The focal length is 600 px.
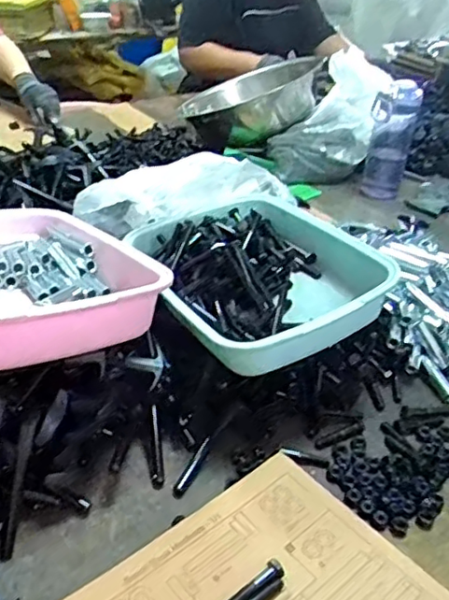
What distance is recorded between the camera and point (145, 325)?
56.1 centimetres

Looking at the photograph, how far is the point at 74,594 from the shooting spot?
478mm

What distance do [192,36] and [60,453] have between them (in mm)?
1890

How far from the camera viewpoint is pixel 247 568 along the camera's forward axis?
0.506 meters

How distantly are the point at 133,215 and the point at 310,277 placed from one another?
288 mm

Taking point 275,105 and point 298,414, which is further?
point 275,105

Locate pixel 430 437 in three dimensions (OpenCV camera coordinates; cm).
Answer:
(23.3, 15.6, 68.4)

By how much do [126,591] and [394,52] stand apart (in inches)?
93.88

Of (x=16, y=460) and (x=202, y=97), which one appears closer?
(x=16, y=460)

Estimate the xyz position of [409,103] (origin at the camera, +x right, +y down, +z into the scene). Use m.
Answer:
(0.336, -0.357, 1.121)

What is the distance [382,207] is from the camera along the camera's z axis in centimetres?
121.9

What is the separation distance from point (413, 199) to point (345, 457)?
80.0 centimetres

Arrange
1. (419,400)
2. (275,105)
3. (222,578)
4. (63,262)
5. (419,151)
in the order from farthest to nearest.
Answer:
(419,151), (275,105), (419,400), (63,262), (222,578)

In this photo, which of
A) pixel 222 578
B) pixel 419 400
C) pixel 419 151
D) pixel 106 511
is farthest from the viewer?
pixel 419 151

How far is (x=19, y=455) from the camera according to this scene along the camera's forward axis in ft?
1.797

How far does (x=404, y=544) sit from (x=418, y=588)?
0.066 metres

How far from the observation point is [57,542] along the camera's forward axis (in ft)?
1.772

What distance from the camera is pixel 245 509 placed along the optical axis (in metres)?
0.562

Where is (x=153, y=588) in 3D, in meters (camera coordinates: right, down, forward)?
(-0.059, 0.240, 0.491)

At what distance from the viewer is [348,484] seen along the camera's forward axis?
24.37 inches

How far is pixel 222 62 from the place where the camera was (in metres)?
2.068

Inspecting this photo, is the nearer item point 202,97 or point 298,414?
point 298,414

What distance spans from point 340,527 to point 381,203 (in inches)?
32.28
